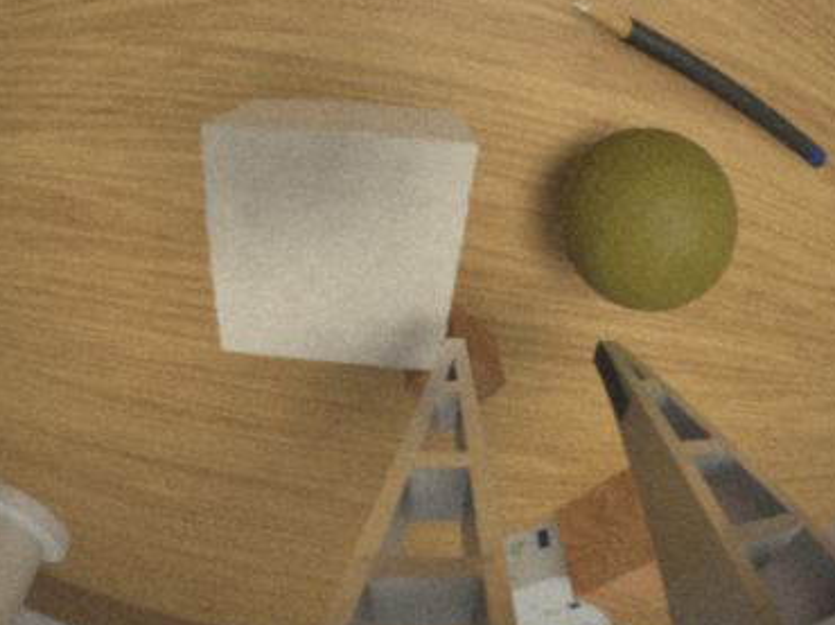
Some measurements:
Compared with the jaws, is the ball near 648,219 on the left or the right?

From what I can see, right.

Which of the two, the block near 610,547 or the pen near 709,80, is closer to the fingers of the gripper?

The pen is the nearer one.

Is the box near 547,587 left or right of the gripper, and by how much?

Just about 50mm to the right.

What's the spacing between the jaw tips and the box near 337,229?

roughly 56mm

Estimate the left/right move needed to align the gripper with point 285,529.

It comes to 108mm to the left.

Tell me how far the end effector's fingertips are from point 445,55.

94mm.

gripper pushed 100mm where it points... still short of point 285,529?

no

